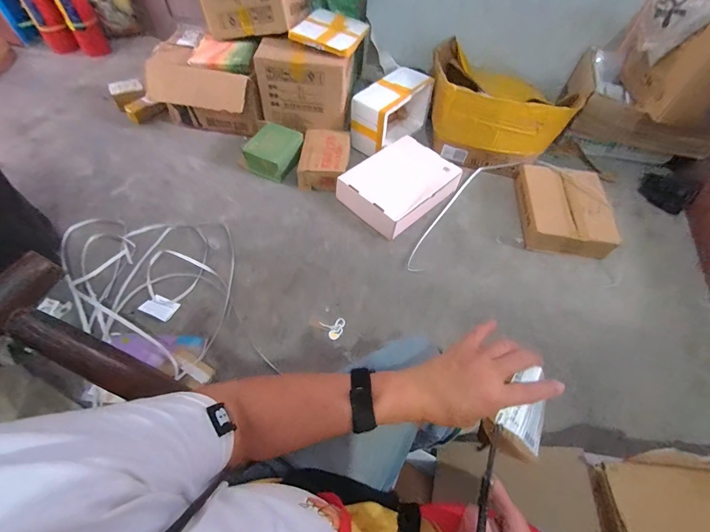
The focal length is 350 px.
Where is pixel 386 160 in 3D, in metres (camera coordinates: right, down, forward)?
(0.116, -0.392, 1.286)

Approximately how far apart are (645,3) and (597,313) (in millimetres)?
1141

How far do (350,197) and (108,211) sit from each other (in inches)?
32.07

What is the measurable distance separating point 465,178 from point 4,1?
2164 mm

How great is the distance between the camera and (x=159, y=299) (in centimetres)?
104.2

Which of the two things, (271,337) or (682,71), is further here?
(682,71)

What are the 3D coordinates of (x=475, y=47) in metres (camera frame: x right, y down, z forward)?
(0.507, -0.924, 1.466)

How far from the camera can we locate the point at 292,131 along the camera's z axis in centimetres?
132.6

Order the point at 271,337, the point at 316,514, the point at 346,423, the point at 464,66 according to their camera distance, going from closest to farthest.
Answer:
the point at 316,514 → the point at 346,423 → the point at 271,337 → the point at 464,66

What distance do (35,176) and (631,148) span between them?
2.32 meters

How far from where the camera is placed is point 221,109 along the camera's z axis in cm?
125.9

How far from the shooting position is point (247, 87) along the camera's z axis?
4.174 feet

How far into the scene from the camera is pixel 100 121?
1434 millimetres

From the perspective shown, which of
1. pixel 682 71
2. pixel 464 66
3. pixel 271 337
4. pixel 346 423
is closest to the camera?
pixel 346 423

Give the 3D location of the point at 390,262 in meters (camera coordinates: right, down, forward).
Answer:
(0.114, -0.011, 1.122)

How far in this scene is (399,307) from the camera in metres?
1.02

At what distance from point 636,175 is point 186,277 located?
5.688 ft

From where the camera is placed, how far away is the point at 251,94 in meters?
1.29

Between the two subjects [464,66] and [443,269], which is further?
[464,66]

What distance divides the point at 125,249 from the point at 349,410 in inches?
41.87

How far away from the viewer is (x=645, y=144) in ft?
4.36

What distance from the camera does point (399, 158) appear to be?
51.07 inches

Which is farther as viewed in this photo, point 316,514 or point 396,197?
point 396,197
